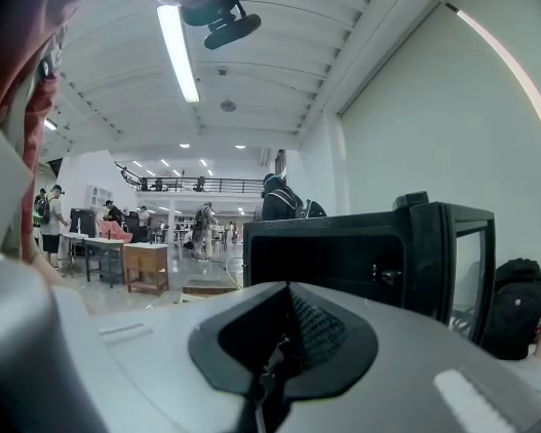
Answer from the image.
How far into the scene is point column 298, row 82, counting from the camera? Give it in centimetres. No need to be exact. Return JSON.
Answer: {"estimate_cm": 162}
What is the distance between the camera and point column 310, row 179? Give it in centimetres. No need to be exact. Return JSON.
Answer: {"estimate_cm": 228}
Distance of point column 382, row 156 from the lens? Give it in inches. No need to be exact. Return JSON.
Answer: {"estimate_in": 45}
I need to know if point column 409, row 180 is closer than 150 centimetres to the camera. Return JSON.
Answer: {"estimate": true}
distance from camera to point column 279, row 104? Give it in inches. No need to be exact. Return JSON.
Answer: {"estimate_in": 80}
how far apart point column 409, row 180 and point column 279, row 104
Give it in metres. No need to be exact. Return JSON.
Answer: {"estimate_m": 2.08}
